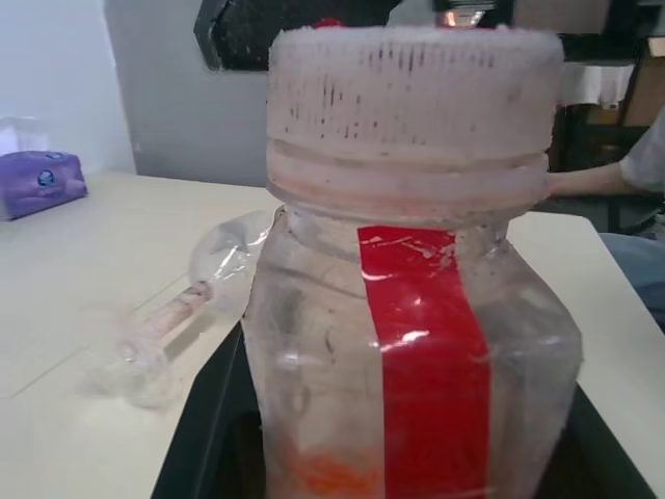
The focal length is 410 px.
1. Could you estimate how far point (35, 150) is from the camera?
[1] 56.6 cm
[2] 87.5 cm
1
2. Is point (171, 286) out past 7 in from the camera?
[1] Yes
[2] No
1
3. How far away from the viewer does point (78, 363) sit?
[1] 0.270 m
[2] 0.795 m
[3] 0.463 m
1
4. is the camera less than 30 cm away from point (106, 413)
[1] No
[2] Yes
2
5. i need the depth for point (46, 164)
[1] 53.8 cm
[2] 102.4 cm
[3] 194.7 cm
1
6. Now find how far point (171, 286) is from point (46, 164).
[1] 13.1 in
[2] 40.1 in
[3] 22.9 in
1
